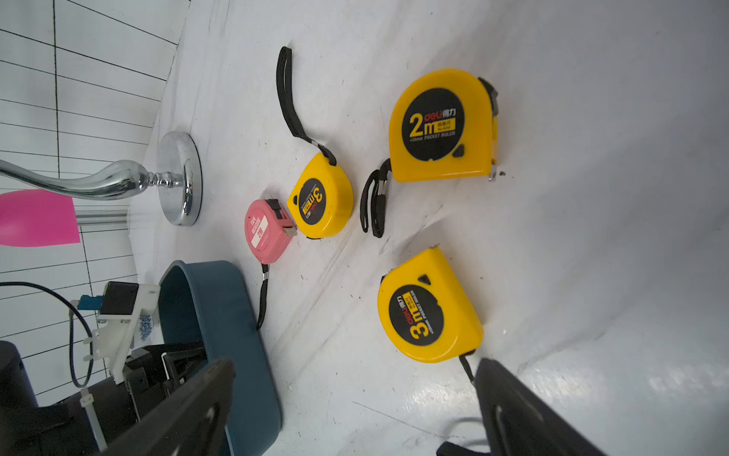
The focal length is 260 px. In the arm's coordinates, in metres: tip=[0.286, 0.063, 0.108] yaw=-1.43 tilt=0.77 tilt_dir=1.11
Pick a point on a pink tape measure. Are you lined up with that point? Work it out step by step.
Pink tape measure: pixel (269, 224)
Going straight down, the gripper lands at: (431, 316)
Offset right in the picture ≈ -0.170 m
Offset up in the picture ≈ 0.044 m
Picture right, in the arm's axes = (cos(yaw), sin(yaw)) = (cos(-1.43), sin(-1.43)) = (0.140, -0.990)
Picture up, in the arm's axes = (-sin(yaw), cos(yaw)) = (0.990, 0.140)
Move = offset right × picture right + offset up × picture up = -0.170 × (0.140, -0.990) + 0.044 × (0.990, 0.140) = (0.020, 0.174) m
Target = tip + move = (0.286, 0.063) + (0.020, 0.174) = (0.306, 0.237) m
Distance to move = √(0.020² + 0.174²) = 0.175 m
Lined up (within 0.02 m)? 0.175 ≥ 0.02, so no
